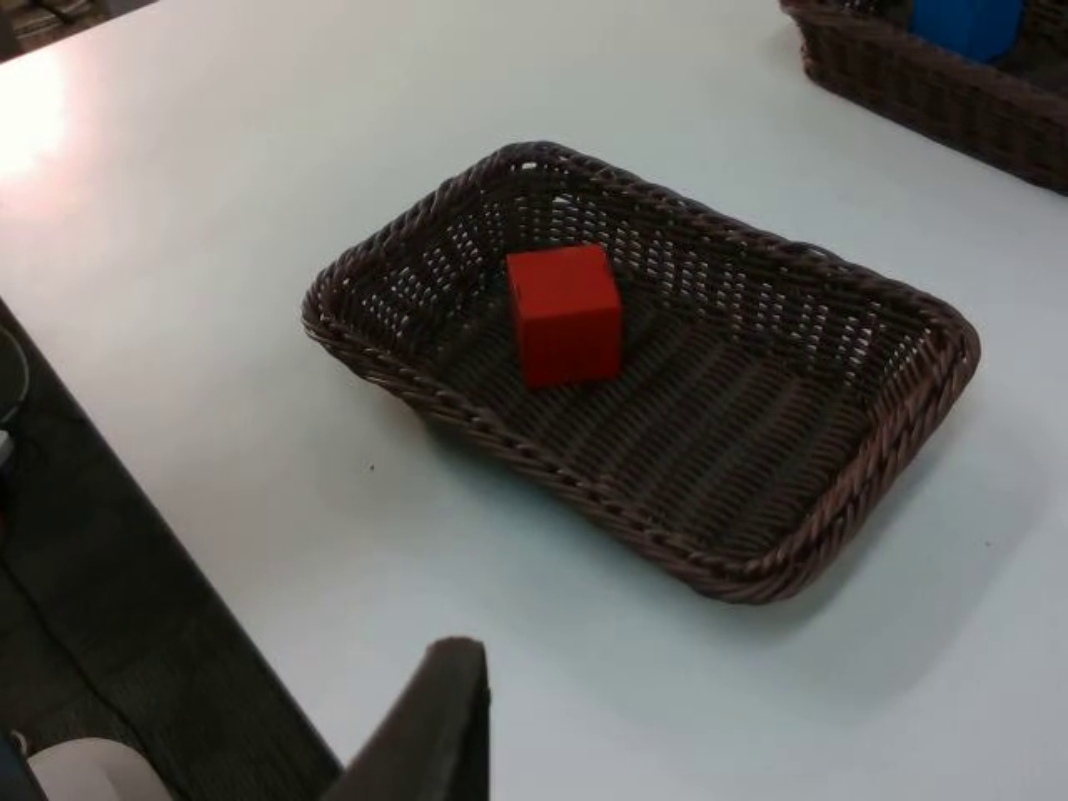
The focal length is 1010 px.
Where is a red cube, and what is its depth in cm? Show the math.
Position in the image: (564, 296)
Edge pixels: (559, 249), (576, 380)
Apparent size = √((576 - 559)² + (380 - 249)²) = 132 px
Real size ≈ 6.7 cm
Distance from the camera = focal length · real size / apparent size = 1010 · 6.7 / 132 = 51.3 cm
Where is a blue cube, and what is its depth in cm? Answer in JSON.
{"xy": [977, 29], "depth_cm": 65.6}
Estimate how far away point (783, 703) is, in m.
0.41
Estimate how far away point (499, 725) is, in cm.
41.5
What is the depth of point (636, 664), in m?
0.43
